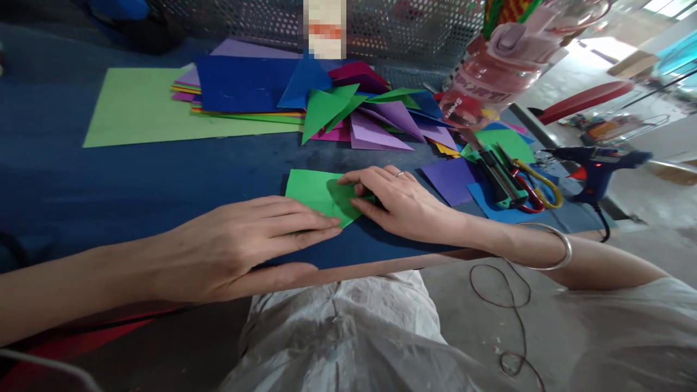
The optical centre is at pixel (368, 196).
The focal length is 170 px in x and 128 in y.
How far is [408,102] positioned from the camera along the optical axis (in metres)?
0.304

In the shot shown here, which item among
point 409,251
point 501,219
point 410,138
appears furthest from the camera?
point 410,138

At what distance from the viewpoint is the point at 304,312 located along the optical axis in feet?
1.014

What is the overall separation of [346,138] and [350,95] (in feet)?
0.247

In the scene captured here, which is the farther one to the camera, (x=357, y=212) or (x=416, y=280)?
(x=416, y=280)

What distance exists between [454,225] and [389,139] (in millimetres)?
190

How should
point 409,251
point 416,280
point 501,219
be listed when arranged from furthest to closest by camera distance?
point 416,280, point 501,219, point 409,251

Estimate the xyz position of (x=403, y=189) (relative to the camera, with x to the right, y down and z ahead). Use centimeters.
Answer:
(3.6, -0.9, 17.3)

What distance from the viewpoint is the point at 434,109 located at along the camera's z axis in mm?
306

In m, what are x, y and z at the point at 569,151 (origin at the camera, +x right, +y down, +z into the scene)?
(0.339, -0.100, 0.286)

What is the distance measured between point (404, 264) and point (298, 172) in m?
0.186

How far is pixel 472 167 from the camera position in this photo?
275 millimetres

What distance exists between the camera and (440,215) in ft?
0.536

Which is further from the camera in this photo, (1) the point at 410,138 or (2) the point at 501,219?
(1) the point at 410,138

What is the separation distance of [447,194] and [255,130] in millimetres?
296

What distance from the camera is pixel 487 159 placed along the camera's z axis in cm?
26.4

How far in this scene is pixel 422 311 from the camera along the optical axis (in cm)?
33.9

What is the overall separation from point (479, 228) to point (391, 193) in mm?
94

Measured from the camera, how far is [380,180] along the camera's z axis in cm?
17.5

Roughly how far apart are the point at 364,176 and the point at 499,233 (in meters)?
0.148

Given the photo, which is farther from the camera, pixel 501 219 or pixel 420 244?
pixel 501 219

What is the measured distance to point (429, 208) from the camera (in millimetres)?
164

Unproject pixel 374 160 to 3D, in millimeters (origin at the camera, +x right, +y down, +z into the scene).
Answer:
(9, -71, 255)
